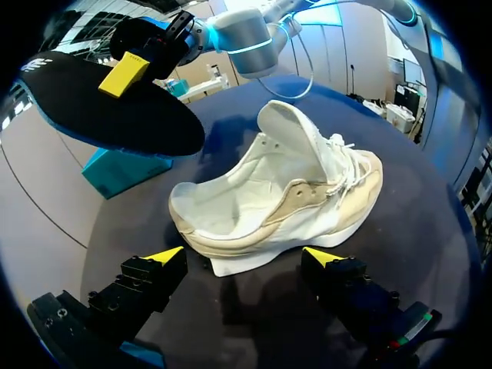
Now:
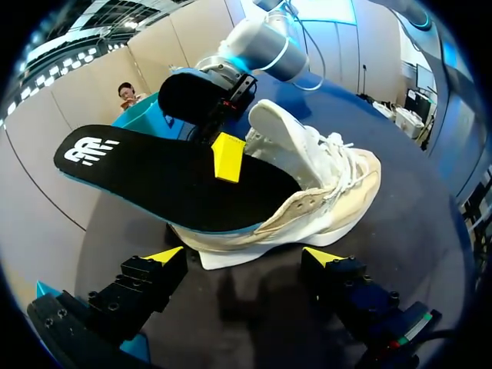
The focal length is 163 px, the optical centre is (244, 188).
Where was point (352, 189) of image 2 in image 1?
[356, 187]
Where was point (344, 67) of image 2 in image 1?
[332, 68]
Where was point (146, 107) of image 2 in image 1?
hidden
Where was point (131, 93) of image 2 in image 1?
hidden
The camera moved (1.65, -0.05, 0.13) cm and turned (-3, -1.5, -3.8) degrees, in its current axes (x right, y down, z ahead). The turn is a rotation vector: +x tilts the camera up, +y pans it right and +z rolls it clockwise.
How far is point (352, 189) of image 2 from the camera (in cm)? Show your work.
Match in image 1: (356, 187)
Lens distortion: too large to triangulate
Depth by eye ≈ 15.0 cm
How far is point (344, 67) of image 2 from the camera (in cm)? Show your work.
Match in image 1: (332, 68)
Lens distortion: too large to triangulate
Depth by eye ≈ 143.3 cm
